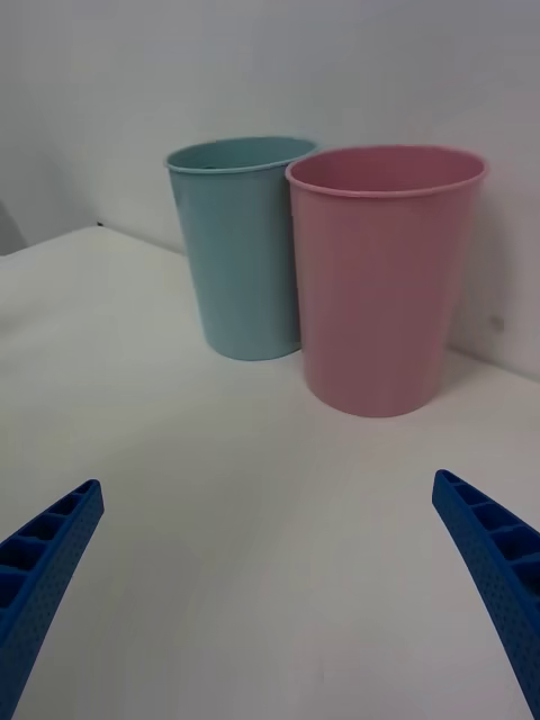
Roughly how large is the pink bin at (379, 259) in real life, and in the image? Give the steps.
Physical span ~ 26.1 cm
Edges: (386, 146), (396, 415)
Span in the image = sqrt((396 - 386)**2 + (415 - 146)**2) = 269 px
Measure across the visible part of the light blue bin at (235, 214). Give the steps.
Physical span ~ 26.1 cm
Edges: (240, 138), (240, 358)
Span in the image = 358 - 138 = 220 px
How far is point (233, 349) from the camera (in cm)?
53.1
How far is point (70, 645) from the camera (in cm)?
29.3
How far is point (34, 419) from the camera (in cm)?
48.1
